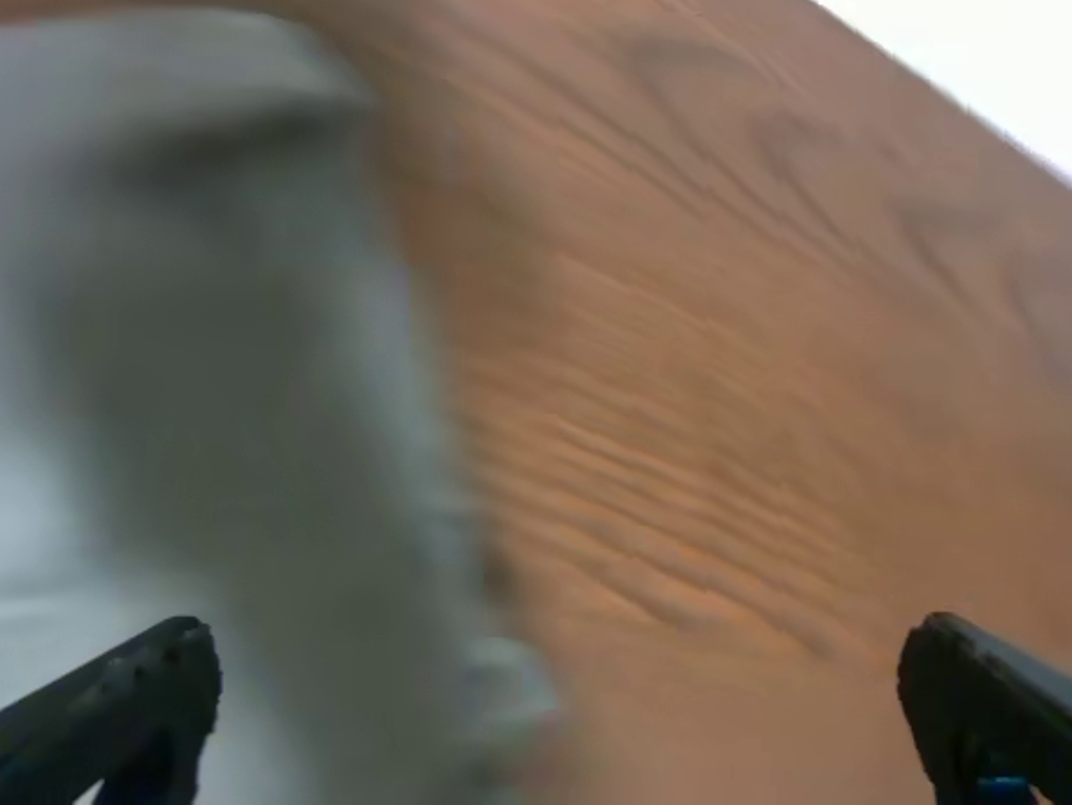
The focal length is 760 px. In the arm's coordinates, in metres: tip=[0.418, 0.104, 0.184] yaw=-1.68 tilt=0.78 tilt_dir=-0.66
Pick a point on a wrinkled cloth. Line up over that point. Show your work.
Wrinkled cloth: pixel (131, 433)
Spot straight below the gripper: (334, 583)
Gap right in the image ~ -0.054 m
Gap up in the image ~ 0.037 m
Image right, in the arm's axes = (cos(yaw), sin(yaw)) = (cos(-1.68), sin(-1.68)) = (-0.109, -0.994)
Image up, in the arm's axes = (-sin(yaw), cos(yaw)) = (0.994, -0.109)
Move = gap right * image right + gap up * image up = -0.054 * (-0.109, -0.994) + 0.037 * (0.994, -0.109) = (0.043, 0.050) m
New position = tip + move = (0.418, 0.104) + (0.043, 0.050) = (0.461, 0.154) m
Length of the move = sqrt(0.043**2 + 0.050**2) = 0.066 m
Lined up before moving (within 0.02 m)? 0.066 >= 0.02, so no
